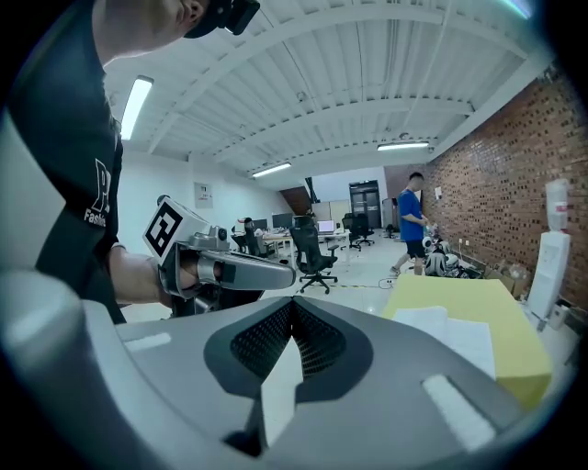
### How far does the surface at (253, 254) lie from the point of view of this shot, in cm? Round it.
Roughly 266 cm from the viewpoint.

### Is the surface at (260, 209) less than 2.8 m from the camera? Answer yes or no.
no

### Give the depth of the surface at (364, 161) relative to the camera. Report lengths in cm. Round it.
The camera is 350 cm from the surface at (364, 161).

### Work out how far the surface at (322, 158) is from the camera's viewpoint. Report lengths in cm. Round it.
It's 358 cm away.

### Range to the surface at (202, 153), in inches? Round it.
Somewhere near 108 in.

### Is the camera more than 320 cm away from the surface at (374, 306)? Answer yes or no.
no

